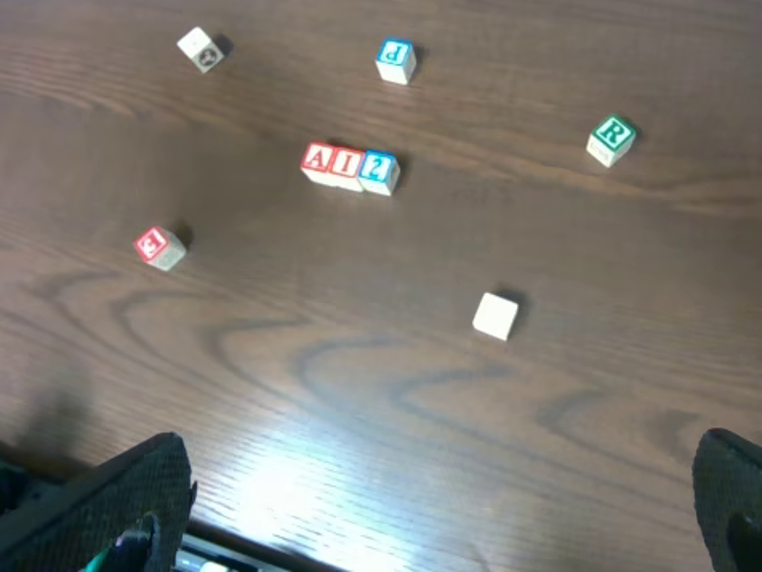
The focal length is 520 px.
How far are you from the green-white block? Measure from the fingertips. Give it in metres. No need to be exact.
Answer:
0.44
